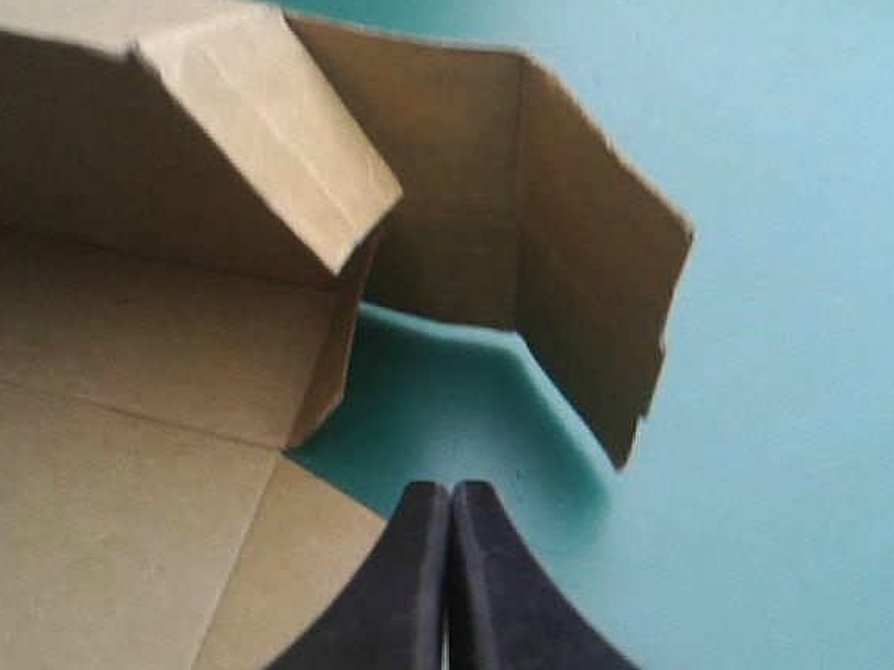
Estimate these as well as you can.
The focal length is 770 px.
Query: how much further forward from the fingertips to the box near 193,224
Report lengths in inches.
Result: 11.7
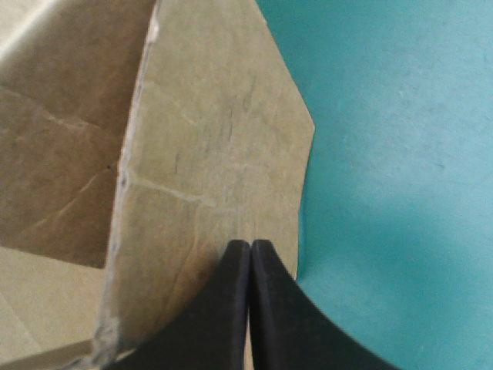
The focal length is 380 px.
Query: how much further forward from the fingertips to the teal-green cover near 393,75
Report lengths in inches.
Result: 5.5
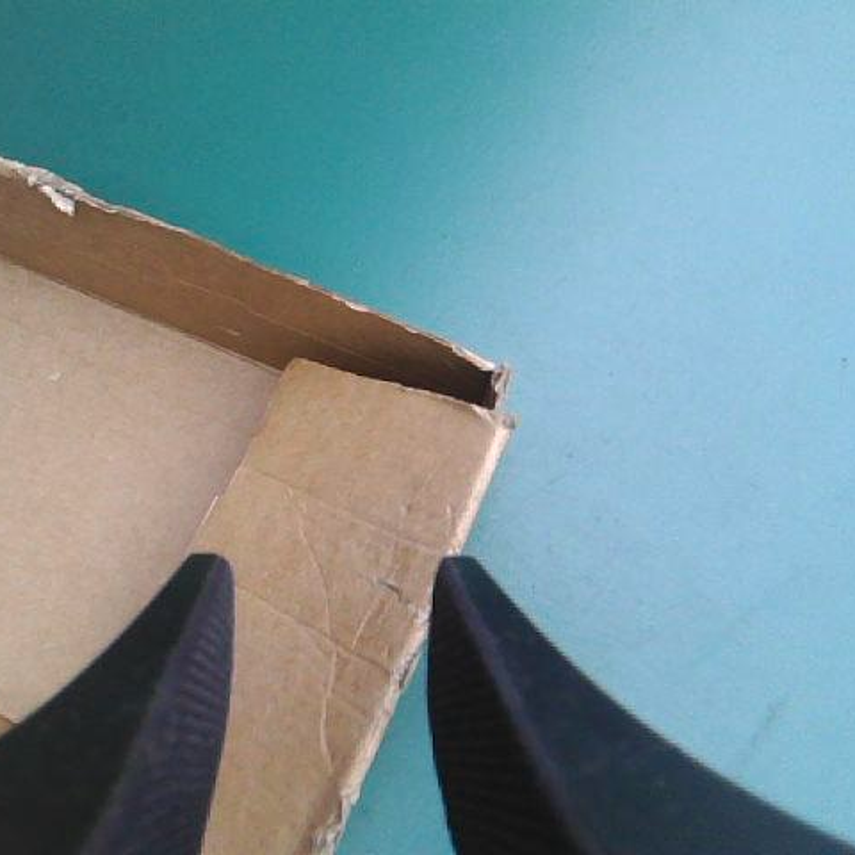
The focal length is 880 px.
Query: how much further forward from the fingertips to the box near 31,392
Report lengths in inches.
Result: 9.7
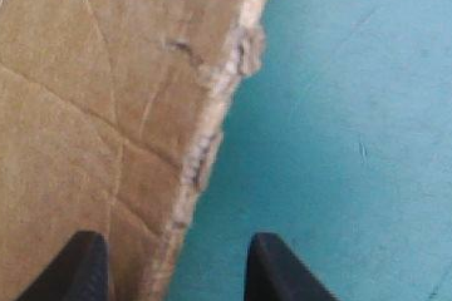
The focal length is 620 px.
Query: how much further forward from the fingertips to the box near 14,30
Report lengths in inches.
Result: 3.7
